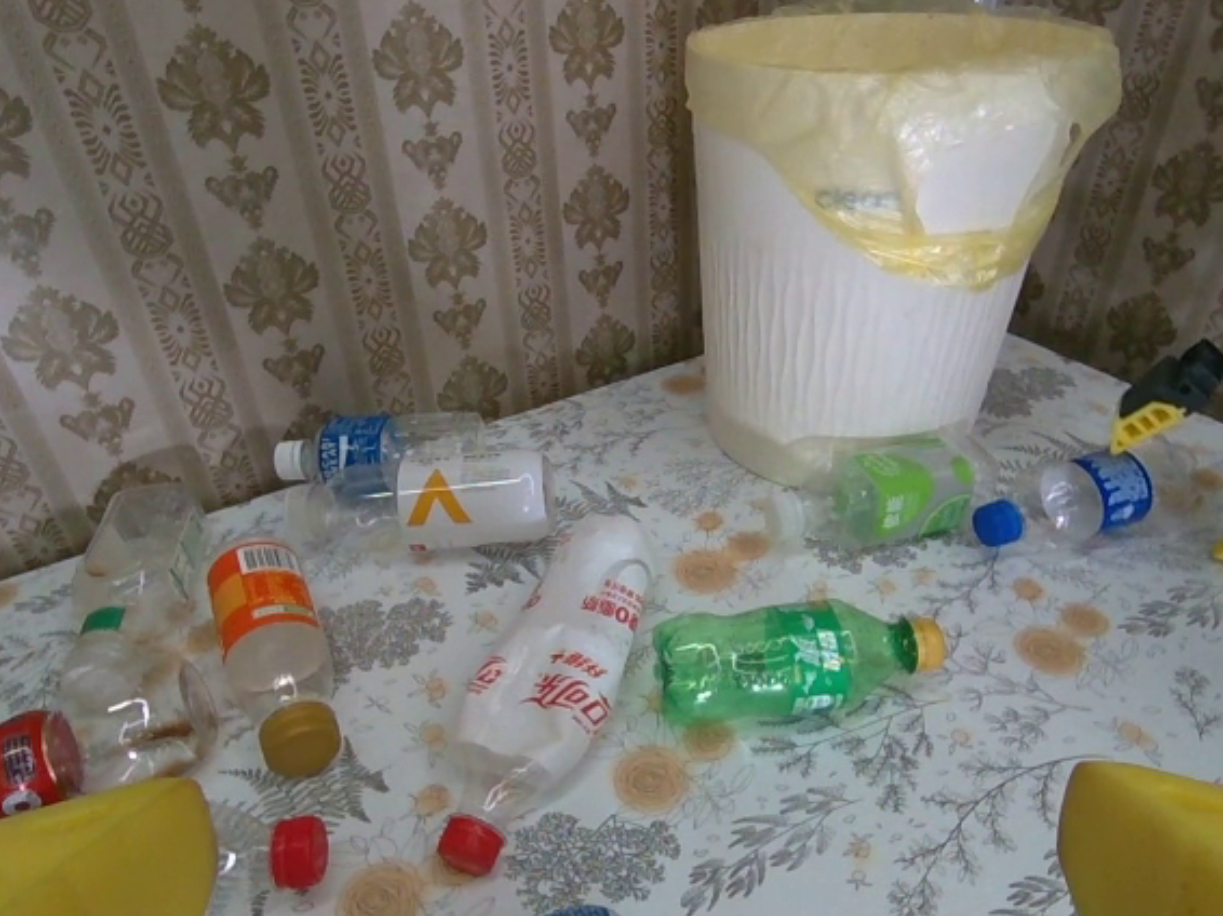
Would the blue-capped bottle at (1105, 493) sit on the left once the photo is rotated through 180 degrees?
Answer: Yes.
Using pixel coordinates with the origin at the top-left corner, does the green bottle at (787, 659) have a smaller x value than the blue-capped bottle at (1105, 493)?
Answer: Yes.
